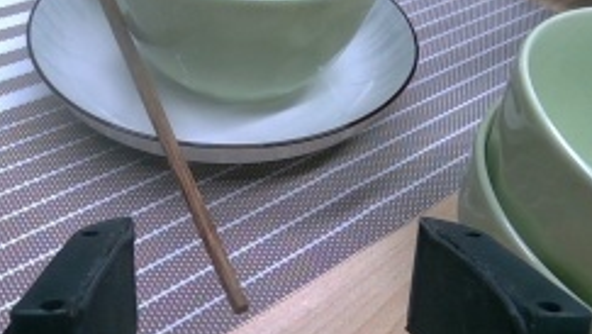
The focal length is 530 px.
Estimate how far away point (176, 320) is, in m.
0.182
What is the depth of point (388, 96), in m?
0.219
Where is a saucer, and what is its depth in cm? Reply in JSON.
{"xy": [269, 125], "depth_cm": 23.8}
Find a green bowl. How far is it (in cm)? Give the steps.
Position in the image: (239, 45)
Endpoints: (127, 17), (364, 17)
Size in the image = 364 - 127 = 237 px
True size ≈ 9.3 cm
Depth = focal length · true size / size in the image = 530 · 9.3 / 237 = 20.8 cm
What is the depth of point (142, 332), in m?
0.178
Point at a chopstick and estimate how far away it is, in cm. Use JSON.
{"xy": [140, 74], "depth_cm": 20.7}
